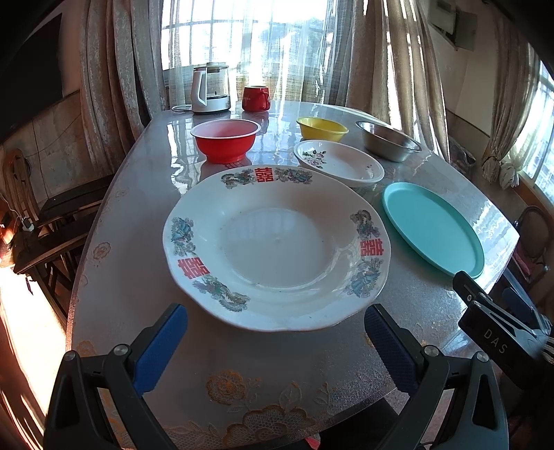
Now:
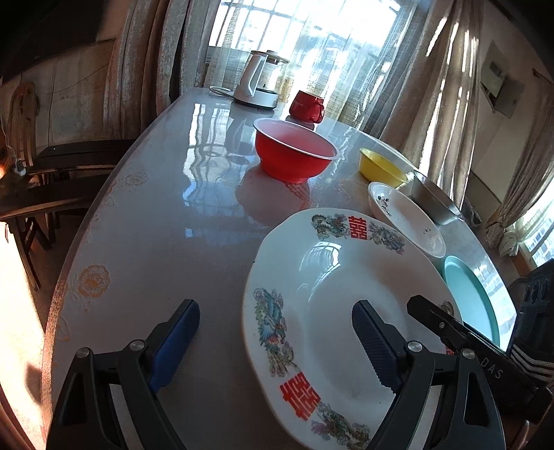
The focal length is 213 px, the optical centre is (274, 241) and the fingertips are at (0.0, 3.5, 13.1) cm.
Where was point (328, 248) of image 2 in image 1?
[237, 193]
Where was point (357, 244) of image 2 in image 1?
[264, 186]
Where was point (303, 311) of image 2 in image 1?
[215, 232]
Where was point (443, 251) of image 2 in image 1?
[381, 177]
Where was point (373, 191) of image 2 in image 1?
[300, 148]
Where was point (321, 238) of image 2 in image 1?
[229, 188]
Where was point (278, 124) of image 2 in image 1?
[211, 125]
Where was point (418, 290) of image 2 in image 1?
[331, 207]
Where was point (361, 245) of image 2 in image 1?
[268, 186]
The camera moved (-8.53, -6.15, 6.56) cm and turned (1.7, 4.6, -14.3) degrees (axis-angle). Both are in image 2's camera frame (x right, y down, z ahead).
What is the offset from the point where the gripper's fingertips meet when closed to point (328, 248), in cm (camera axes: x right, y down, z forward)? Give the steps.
In image 1: (237, 193)
Lens distortion: small
Without the rotation = (237, 193) rotated by (-1.7, -4.6, 14.3) degrees = (232, 189)
Shift in x = 232 - 328 = -96 px
Pixels from centre = 232 - 274 = -42 px
Depth = (focal length × move right - pixels from centre × move ahead) / shift = (213 × (-8.53) - (-42) × 6.56) / (-96) = (-1816.89 - (-275.52)) / (-96) = -1541.37 / (-96) = 16.1 cm
Right of the camera = (x - centre x) × depth / focal length = (328 - 274) × 16.1 / 213 = 4.1 cm
Down from the camera = (y - centre y) × depth / focal length = (248 - 241) × 16.1 / 213 = 0.5 cm
Offset = (right, down, depth) - fingertips = (4.1, 0.5, 16.1) - (0.0, 3.5, 13.1) = (4.1, -3.0, 3.0) cm
If I closed now, would that point be between the fingertips? no
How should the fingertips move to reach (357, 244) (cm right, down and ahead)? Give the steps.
In image 1: (264, 186)
Lens distortion: small
Without the rotation = (264, 186) rotated by (-1.7, -4.6, 14.3) degrees = (260, 190)
Shift in x = 260 - 357 = -97 px
Pixels from centre = 260 - 274 = -14 px
Depth = (focal length × move right - pixels from centre × move ahead) / shift = (213 × (-8.53) - (-14) × 6.56) / (-97) = (-1816.89 - (-91.84)) / (-97) = -1725.05 / (-97) = 17.8 cm
Right of the camera ≈ 7.3 cm
Down from the camera ≈ 0.3 cm
Offset = (right, down, depth) - fingertips = (7.3, 0.3, 17.8) - (0.0, 3.5, 13.1) = (7.3, -3.2, 4.7) cm
If I closed now, would that point be between the fingertips? no
